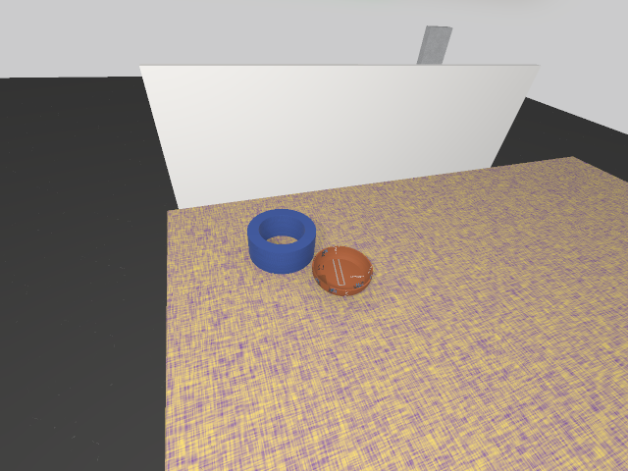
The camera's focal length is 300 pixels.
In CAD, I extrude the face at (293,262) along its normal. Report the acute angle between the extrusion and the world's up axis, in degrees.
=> 90 deg
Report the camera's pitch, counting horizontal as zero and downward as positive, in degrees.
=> 41 deg
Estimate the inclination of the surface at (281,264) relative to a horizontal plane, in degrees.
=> 90 deg
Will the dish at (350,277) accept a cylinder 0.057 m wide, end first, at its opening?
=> Yes
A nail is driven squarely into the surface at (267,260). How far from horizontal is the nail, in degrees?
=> 0 deg
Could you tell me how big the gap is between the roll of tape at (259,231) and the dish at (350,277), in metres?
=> 0.012 m
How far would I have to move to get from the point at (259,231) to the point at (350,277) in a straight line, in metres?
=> 0.168 m
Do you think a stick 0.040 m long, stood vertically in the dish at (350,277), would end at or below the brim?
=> No
